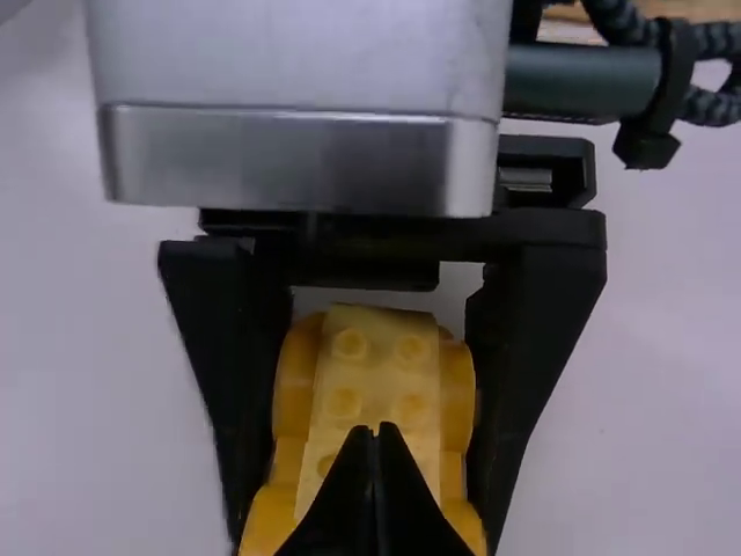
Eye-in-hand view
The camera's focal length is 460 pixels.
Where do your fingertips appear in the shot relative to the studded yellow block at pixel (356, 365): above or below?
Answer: below
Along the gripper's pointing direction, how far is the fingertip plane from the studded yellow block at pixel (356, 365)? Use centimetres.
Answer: ~1.8 centimetres
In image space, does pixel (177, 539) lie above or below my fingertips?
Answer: below
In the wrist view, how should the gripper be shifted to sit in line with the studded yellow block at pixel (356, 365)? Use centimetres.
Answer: 0.5 centimetres left, then 0.8 centimetres up
